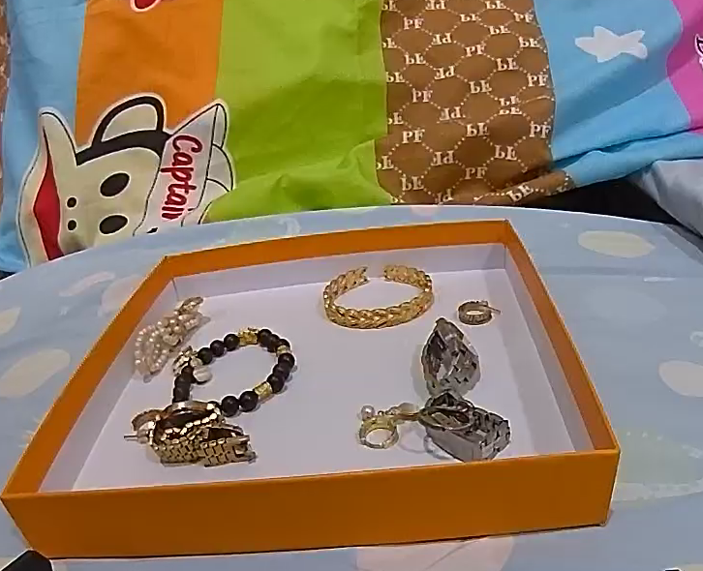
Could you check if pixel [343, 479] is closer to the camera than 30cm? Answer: yes
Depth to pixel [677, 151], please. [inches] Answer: 17in
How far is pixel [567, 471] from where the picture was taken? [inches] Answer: 6in
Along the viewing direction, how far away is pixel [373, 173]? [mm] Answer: 482mm
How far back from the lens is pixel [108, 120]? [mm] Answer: 507mm
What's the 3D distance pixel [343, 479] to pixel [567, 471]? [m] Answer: 0.06m
